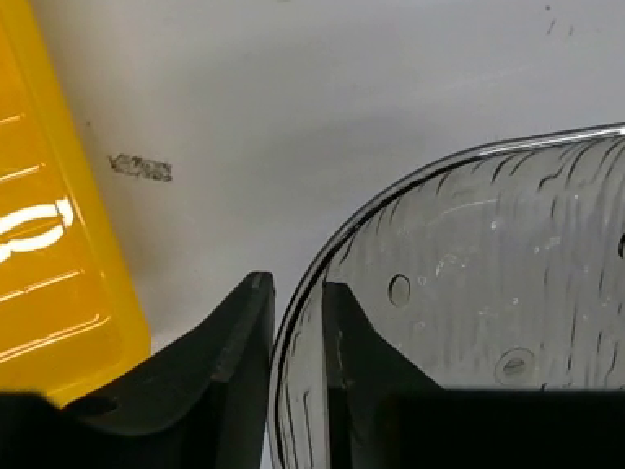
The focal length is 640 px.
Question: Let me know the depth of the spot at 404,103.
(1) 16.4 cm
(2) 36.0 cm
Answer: (2) 36.0 cm

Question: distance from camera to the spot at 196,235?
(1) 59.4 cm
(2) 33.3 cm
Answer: (2) 33.3 cm

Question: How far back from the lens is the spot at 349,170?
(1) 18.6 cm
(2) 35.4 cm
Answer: (2) 35.4 cm

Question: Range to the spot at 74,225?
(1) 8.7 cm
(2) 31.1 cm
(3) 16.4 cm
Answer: (2) 31.1 cm

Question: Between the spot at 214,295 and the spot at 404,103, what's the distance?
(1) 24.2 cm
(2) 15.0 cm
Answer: (2) 15.0 cm

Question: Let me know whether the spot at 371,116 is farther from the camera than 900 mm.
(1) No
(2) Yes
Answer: (1) No

